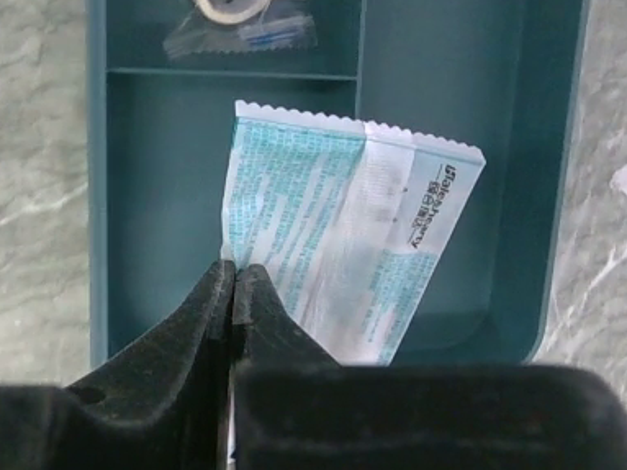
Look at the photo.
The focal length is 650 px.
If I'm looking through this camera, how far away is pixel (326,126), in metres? Around 0.137 metres.
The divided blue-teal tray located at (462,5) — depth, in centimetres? Around 22.4 centimetres.
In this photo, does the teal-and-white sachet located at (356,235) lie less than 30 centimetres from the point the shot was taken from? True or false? True.
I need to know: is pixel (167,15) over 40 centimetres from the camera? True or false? False.
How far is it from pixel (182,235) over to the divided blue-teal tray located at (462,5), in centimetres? Around 12.5 centimetres.
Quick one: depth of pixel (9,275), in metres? Around 0.196 metres.
